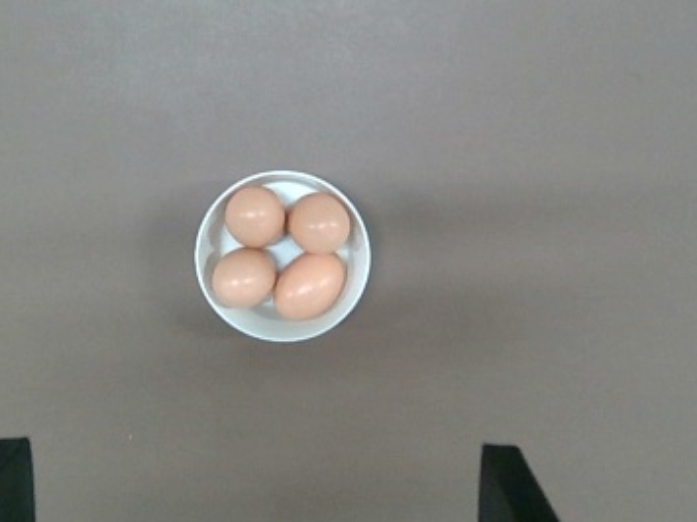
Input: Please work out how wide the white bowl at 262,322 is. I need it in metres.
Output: about 0.121m
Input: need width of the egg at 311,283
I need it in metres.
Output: about 0.046m
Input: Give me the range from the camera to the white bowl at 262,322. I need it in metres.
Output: about 0.535m
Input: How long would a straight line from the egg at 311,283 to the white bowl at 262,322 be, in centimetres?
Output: about 5.0cm
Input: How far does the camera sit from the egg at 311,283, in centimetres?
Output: about 51.5cm
